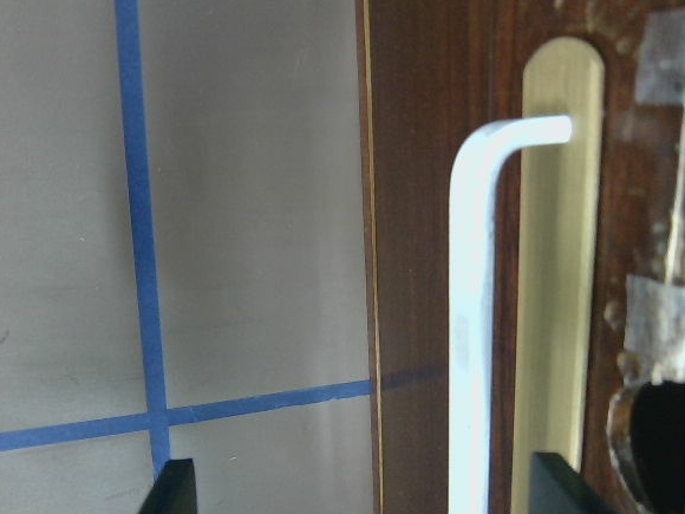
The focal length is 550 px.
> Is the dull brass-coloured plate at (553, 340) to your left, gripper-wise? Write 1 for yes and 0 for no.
0
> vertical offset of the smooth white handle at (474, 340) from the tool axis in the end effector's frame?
up by 3.7 cm
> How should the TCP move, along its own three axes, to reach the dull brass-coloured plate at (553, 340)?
right by 6.2 cm, then up by 3.4 cm, then forward by 1.6 cm
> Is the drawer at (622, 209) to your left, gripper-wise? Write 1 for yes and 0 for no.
0
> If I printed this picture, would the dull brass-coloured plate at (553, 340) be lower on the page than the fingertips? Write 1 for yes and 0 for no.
0
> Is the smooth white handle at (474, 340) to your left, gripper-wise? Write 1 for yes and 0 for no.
0
